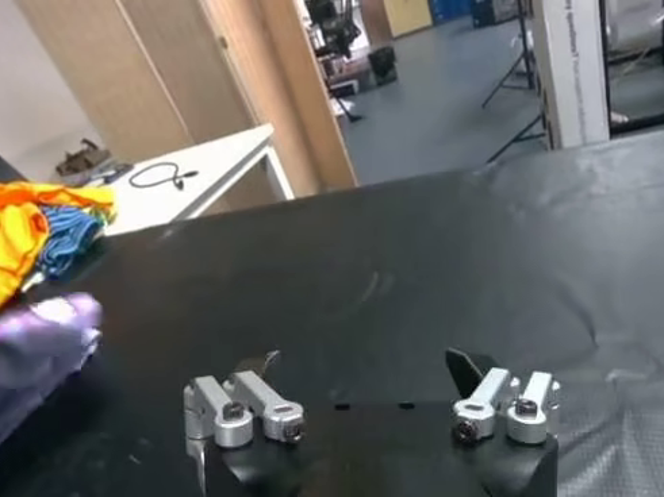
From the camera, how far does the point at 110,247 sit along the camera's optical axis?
34.34 inches

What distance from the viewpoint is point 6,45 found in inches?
133.63

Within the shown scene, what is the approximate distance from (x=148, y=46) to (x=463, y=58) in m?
3.436

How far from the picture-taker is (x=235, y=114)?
6.907 ft

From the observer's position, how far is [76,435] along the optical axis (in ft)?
1.388

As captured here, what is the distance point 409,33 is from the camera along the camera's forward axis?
693.7cm

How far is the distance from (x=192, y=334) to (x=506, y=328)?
0.332 metres

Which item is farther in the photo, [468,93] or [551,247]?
[468,93]

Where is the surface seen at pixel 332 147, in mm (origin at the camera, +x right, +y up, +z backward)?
(1, 534, -2379)

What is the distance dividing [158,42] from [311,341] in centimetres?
211.9

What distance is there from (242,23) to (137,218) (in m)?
1.466

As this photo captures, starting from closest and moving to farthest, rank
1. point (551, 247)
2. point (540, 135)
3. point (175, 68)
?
point (551, 247)
point (175, 68)
point (540, 135)

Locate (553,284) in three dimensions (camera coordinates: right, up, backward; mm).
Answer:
(181, -29, -356)

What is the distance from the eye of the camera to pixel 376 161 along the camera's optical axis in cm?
307.3

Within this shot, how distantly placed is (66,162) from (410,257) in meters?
3.601

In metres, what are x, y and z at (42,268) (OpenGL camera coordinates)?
(-0.550, -0.038, -0.852)

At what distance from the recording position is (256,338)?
44.8 cm

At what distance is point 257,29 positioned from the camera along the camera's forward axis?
2.216 meters

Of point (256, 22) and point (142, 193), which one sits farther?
point (256, 22)

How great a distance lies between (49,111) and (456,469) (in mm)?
4309

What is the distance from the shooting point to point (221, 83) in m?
2.039

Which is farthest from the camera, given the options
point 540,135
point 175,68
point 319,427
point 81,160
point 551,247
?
point 81,160

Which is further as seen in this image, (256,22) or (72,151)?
(72,151)
